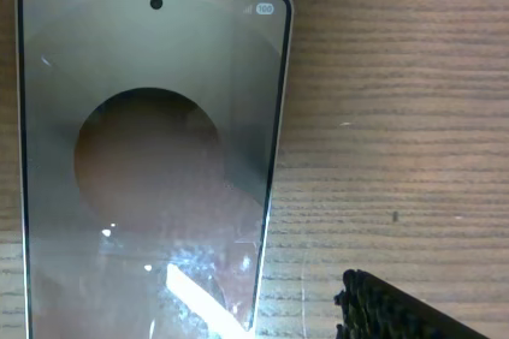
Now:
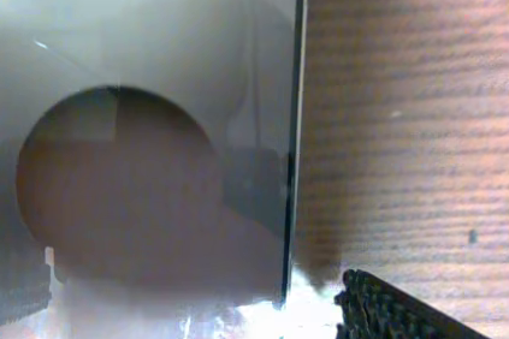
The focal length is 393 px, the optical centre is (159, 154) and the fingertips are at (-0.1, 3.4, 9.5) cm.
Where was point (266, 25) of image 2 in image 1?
[262, 55]
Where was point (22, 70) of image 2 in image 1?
[89, 72]
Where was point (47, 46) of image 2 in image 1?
[108, 56]
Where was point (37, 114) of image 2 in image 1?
[93, 107]
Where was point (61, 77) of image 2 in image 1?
[115, 79]
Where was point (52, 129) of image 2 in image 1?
[102, 119]
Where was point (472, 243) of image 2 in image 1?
[395, 221]
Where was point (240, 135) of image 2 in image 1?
[237, 127]
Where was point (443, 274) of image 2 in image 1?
[374, 244]
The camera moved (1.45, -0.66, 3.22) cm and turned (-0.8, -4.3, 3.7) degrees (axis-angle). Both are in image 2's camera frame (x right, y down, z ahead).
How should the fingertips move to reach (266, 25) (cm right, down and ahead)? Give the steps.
Same point in image 1: (262, 55)
Lens distortion: small
With the camera's turn undone = (262, 55) rotated by (0.8, 4.3, -3.7) degrees = (288, 39)
Shift in x = 288 - 266 = 22 px
Pixels from centre = 288 - 159 = 129 px
Depth = (focal length * move right - pixels from centre * move ahead) / shift = (393 * 1.45 - 129 * 3.22) / 22 = (569.85 - 415.38) / 22 = 154.47 / 22 = 7.0 cm
Right of the camera = (x - centre x) * depth / focal length = (266 - 159) * 7.0 / 393 = 1.9 cm
Down from the camera = (y - centre y) * depth / focal length = (25 - 154) * 7.0 / 393 = -2.3 cm
Offset = (right, down, depth) - fingertips = (1.9, -2.3, 7.0) - (-0.1, 3.4, 9.5) = (2.0, -5.7, -2.5) cm
Between the fingers? no
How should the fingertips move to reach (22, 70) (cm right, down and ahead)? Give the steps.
Same point in image 1: (89, 72)
Lens distortion: small
With the camera's turn undone = (89, 72) rotated by (0.8, 4.3, -3.7) degrees = (114, 71)
Shift in x = 114 - 22 = 92 px
Pixels from centre = 114 - 159 = -45 px
Depth = (focal length * move right - pixels from centre * move ahead) / shift = (393 * 1.45 - (-45) * 3.22) / 92 = (569.85 - (-144.9)) / 92 = 714.75 / 92 = 7.8 cm
Right of the camera = (x - centre x) * depth / focal length = (22 - 159) * 7.8 / 393 = -2.7 cm
Down from the camera = (y - centre y) * depth / focal length = (70 - 154) * 7.8 / 393 = -1.7 cm
Offset = (right, down, depth) - fingertips = (-2.7, -1.7, 7.8) - (-0.1, 3.4, 9.5) = (-2.6, -5.1, -1.7) cm
Between the fingers? no
